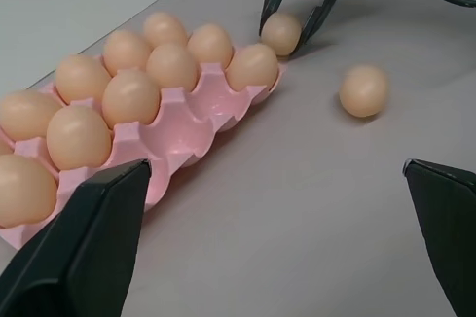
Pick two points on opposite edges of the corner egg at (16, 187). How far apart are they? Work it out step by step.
Physical span ≈ 4.0 cm
Endpoints: (11, 155), (23, 223)
Apparent span = √((23 − 11)² + (223 − 155)²) = 69 px
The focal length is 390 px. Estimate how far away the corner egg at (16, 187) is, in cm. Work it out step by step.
Distance from the camera = focal length × physical span ÷ apparent span = 390 × 4.0 ÷ 69 = 22.6 cm
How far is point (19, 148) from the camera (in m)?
0.24
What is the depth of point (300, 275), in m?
0.21
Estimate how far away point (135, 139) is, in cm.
24.0
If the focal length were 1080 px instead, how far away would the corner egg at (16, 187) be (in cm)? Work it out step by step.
Distance from the camera = focal length × physical span ÷ apparent span = 1080 × 4.0 ÷ 69 = 62.6 cm
